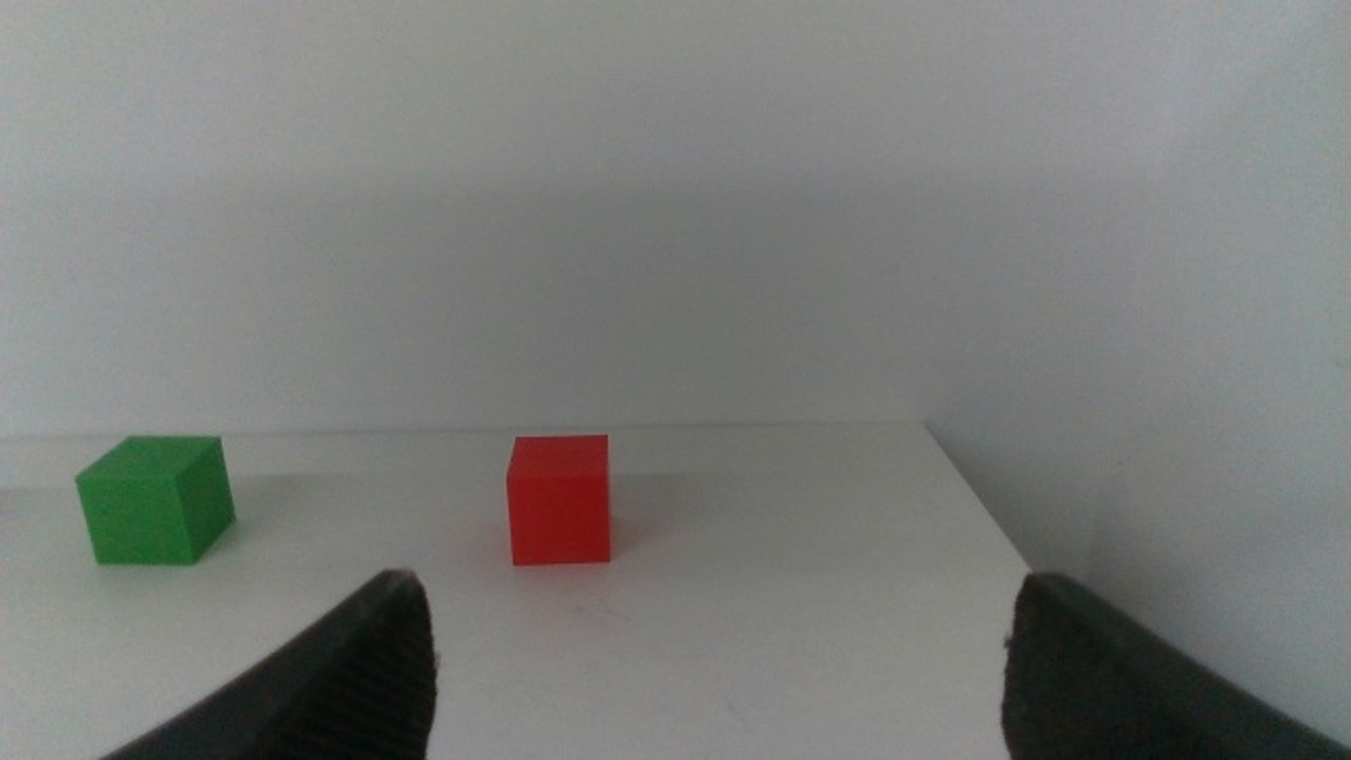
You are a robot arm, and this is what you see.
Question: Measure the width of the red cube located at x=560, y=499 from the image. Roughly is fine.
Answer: 0.05 m

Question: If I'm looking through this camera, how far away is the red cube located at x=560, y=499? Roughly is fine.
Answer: 0.48 m

